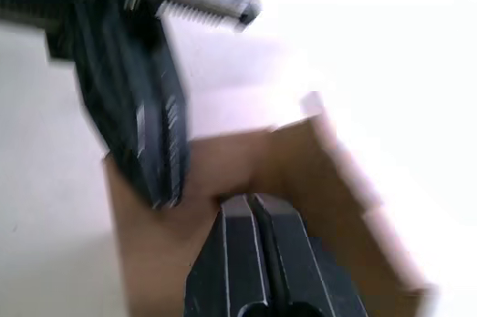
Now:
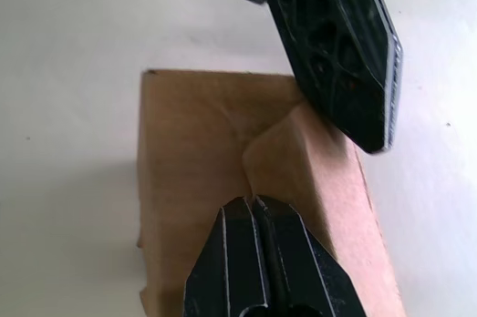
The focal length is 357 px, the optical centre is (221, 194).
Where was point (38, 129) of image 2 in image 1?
[24, 221]
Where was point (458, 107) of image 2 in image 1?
[410, 126]
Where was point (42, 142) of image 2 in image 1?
[28, 232]
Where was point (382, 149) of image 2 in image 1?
moved
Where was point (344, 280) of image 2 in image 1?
on the gripper
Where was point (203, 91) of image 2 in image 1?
hidden
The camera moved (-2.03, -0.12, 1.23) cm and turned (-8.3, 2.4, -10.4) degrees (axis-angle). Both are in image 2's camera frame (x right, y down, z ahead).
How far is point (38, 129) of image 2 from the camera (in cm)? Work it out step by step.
Same point in image 1: (24, 221)
Lens distortion: small
With the camera's turn undone = (24, 221) rotated by (8.3, -2.4, 10.4) degrees = (6, 131)
Shift in x = 6 - 38 = -32 px
Pixels from centre = 6 - 221 = -215 px
Depth = (focal length * move right - pixels from centre * move ahead) / shift = (357 * (-2.03) - (-215) * 1.23) / (-32) = (-724.71 - (-264.45)) / (-32) = -460.26 / (-32) = 14.4 cm
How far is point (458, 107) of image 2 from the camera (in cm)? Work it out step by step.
Same point in image 1: (410, 126)
Lens distortion: small
With the camera's turn undone = (410, 126) rotated by (8.3, -2.4, 10.4) degrees = (411, 108)
Shift in x = 411 - 458 = -47 px
Pixels from centre = 411 - 221 = 190 px
Depth = (focal length * move right - pixels from centre * move ahead) / shift = (357 * (-2.03) - 190 * 1.23) / (-47) = (-724.71 - 233.7) / (-47) = -958.41 / (-47) = 20.4 cm
